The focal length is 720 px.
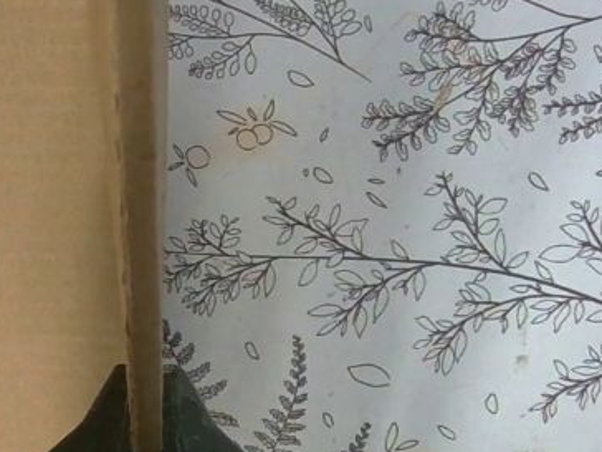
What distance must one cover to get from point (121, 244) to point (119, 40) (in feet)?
0.129

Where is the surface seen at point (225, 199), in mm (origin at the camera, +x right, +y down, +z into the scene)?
(-19, -6, 179)

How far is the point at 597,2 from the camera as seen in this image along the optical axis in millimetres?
185

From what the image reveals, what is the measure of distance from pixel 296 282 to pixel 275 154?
0.032 meters

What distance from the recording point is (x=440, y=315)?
0.184 metres

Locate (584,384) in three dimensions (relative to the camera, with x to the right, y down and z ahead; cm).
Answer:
(6.7, 3.9, 18.7)

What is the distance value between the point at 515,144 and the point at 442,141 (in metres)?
0.017

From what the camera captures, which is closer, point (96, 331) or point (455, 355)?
point (96, 331)

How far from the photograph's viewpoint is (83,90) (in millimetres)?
136

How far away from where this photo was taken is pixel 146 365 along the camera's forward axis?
119 mm

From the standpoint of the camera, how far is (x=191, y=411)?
0.366 feet

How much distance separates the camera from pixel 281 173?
18.0 cm

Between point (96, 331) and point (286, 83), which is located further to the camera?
point (286, 83)

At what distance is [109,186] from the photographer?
141 millimetres

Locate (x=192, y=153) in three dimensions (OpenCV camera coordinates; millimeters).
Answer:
(-27, -18, 178)

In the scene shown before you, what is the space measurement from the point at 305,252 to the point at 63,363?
2.57 inches

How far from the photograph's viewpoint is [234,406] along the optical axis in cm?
18.0

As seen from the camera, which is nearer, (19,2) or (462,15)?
(19,2)

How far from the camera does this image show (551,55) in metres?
0.185

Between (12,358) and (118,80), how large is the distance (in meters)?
0.064
